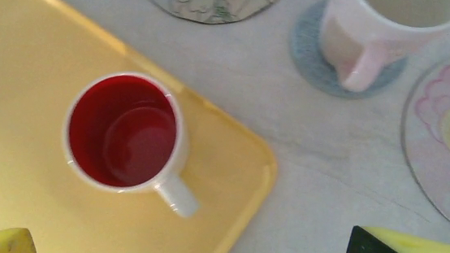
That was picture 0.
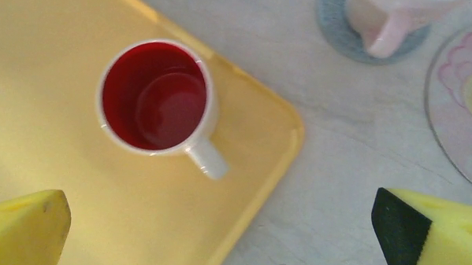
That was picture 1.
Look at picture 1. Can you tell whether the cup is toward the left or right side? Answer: left
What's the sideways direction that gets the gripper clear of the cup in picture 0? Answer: right
